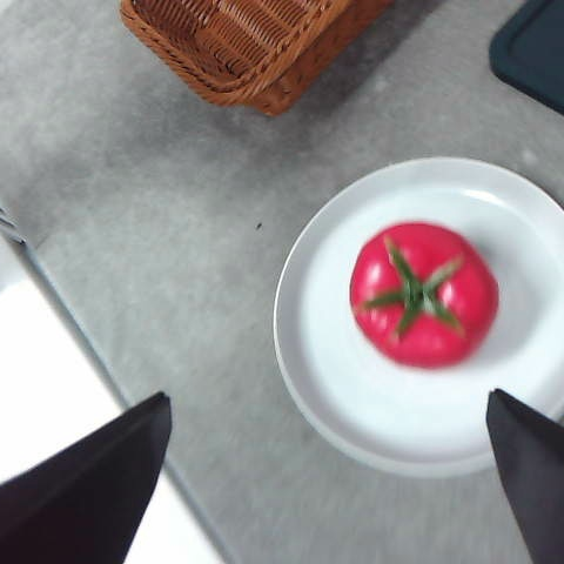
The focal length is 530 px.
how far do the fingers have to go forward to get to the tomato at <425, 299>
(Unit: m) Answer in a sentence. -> In the gripper's forward direction, the gap from the tips to the tomato at <425, 299> measures 0.137 meters.
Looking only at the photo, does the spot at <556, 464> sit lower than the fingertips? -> Yes.
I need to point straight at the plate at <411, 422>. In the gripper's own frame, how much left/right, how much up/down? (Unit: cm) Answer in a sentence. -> In the gripper's frame, pointing the fingers straight at the plate at <411, 422> calls for a shift of 4.6 centimeters to the right and 11.1 centimeters down.
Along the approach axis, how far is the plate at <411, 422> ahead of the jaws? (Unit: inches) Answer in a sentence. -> Along the gripper's pointing direction, the plate at <411, 422> lies ahead of the fingertips by 5.8 inches.
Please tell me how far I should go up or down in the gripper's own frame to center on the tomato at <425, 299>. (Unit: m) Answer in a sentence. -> The up/down move of the end effector in its own frame that lines it up with the tomato at <425, 299> is 0.031 meters down.
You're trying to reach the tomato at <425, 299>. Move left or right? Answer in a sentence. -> With the gripper as reference, the tomato at <425, 299> sits to the right.
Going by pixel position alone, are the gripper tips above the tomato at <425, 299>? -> No.
